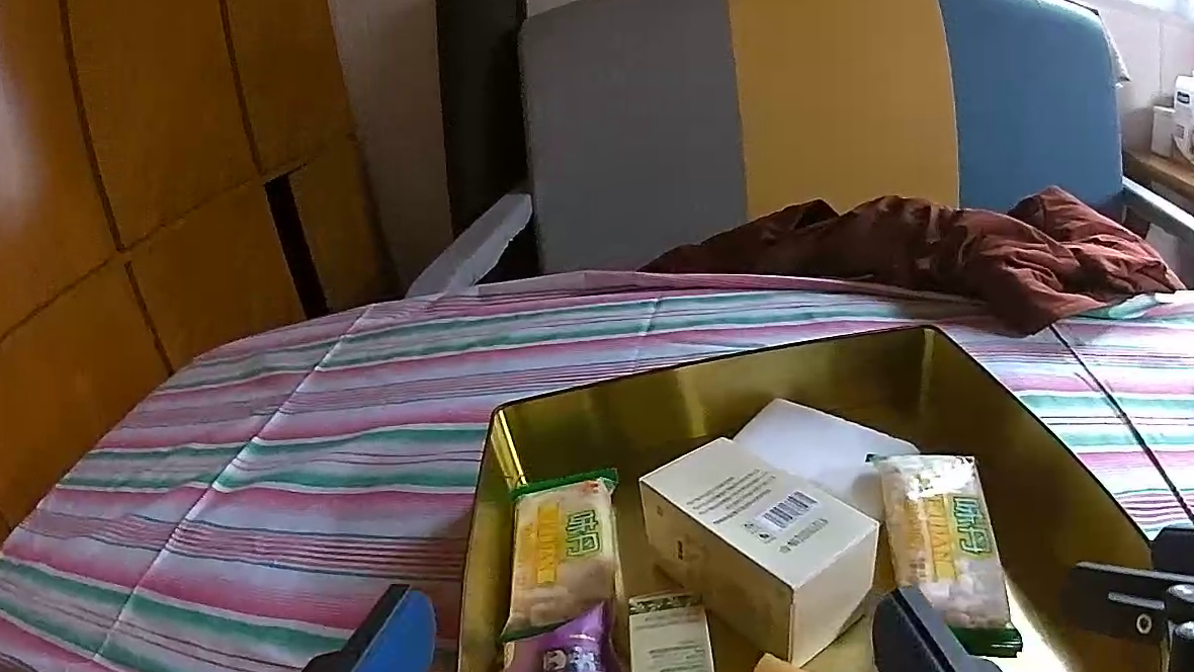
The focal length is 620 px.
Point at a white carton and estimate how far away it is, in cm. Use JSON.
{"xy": [757, 540], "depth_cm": 23.8}
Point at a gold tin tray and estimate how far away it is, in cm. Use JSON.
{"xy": [494, 520], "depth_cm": 30.3}
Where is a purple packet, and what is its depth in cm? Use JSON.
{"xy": [560, 667], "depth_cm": 22.0}
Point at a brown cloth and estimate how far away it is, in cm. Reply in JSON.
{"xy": [939, 247], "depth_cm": 49.3}
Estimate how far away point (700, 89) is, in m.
0.941
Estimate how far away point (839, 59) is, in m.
0.888
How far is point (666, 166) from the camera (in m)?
0.997
